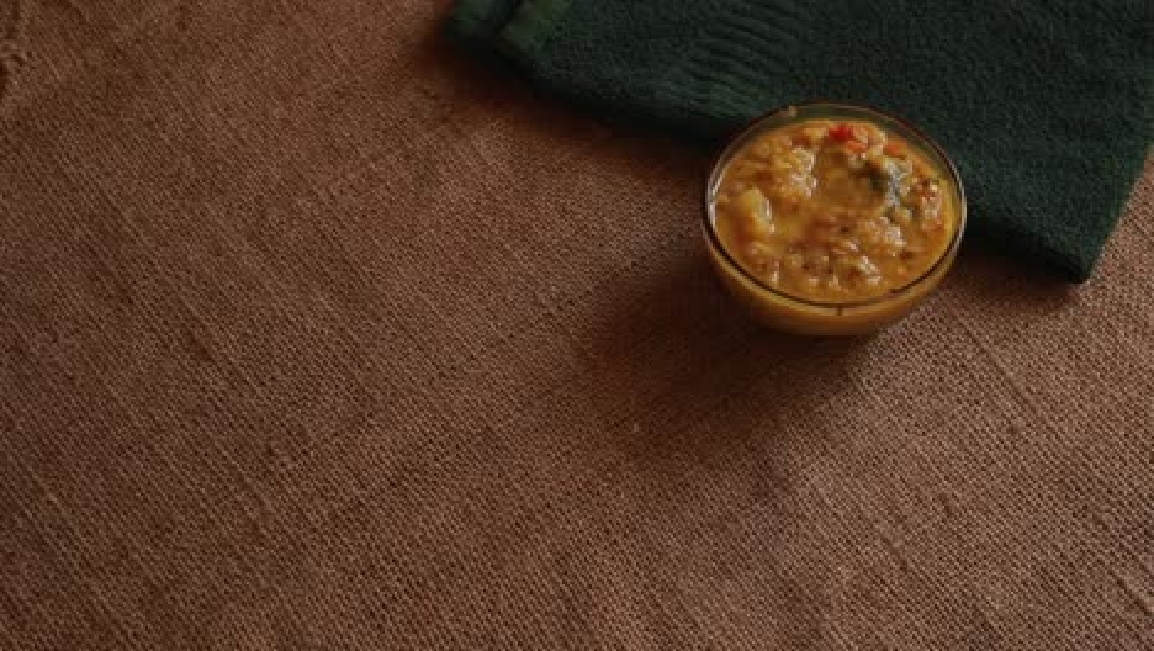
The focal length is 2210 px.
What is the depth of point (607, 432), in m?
0.93
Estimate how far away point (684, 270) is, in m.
0.96
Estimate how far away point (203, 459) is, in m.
0.92
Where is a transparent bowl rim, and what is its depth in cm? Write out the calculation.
Location: (832, 114)
Endpoints: (711, 171), (965, 218)
Size in the image = sqrt((965 - 711)^2 + (218 - 171)^2) = 258 px
Physical size ≈ 11.1 cm
Distance from the camera = focal length * physical size / size in the image = 2210 * 11.1 / 258 = 95.1 cm
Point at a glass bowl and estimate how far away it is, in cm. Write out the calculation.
Location: (829, 311)
Endpoints: (760, 321), (916, 129)
Size in the image = sqrt((916 - 760)^2 + (321 - 129)^2) = 247 px
Physical size ≈ 10.2 cm
Distance from the camera = focal length * physical size / size in the image = 2210 * 10.2 / 247 = 91.3 cm
